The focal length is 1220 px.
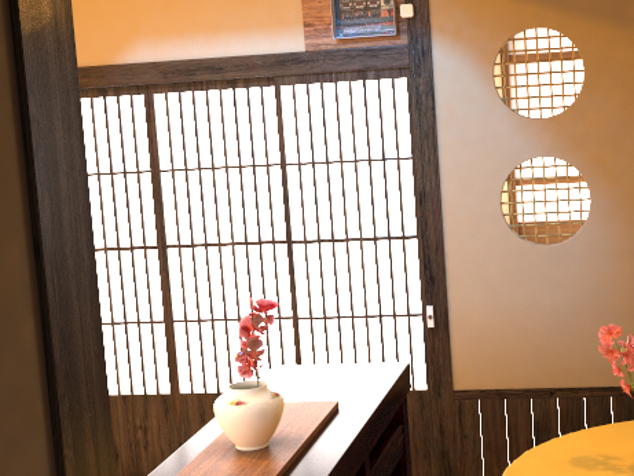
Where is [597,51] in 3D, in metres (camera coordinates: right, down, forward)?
(1.28, -0.85, 5.48)

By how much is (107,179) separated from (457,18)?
357 cm

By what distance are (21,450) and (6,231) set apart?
12.7 inches

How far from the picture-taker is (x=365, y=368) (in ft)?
13.8

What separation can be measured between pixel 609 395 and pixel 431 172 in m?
1.35

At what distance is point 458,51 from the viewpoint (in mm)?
5637

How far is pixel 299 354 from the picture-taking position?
605 cm

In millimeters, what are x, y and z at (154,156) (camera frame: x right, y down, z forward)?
(-796, -406, 6126)

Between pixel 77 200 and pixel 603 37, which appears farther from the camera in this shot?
pixel 603 37

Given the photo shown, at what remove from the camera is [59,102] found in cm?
198

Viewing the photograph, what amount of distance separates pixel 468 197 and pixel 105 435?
12.5 feet

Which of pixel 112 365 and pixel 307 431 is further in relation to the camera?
pixel 112 365

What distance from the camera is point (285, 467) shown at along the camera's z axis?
3.16 metres

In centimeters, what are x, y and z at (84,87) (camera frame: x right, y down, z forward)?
(-113, -74, 611)

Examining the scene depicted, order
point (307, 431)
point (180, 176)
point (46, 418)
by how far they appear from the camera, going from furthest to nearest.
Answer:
point (180, 176)
point (307, 431)
point (46, 418)

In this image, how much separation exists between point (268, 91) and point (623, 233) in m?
3.10

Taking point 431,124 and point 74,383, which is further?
point 431,124

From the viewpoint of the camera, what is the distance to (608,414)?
569 centimetres

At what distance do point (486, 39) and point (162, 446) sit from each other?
263 cm

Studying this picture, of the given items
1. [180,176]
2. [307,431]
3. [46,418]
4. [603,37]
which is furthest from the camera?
[180,176]

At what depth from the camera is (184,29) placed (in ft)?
19.5

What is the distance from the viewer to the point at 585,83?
18.1 feet

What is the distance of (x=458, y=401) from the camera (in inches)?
231
